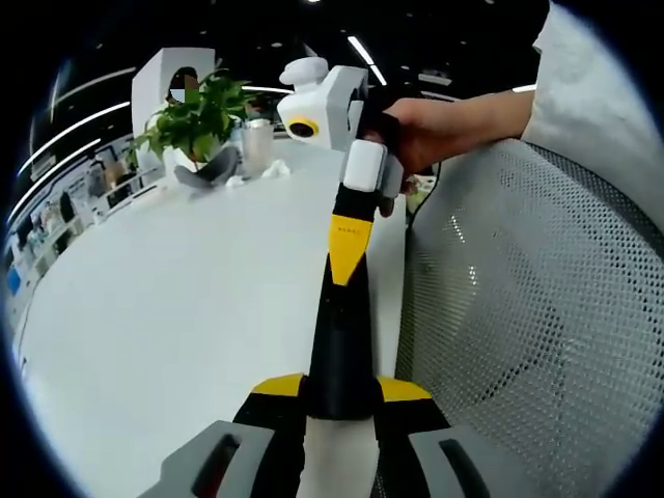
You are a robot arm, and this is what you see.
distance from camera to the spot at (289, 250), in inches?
9.2 inches

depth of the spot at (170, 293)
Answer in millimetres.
177 millimetres

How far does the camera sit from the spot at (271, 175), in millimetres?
458 millimetres

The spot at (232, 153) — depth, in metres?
0.457 metres

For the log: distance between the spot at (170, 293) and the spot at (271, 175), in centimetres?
36.8 centimetres

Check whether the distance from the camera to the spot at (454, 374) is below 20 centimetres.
Yes

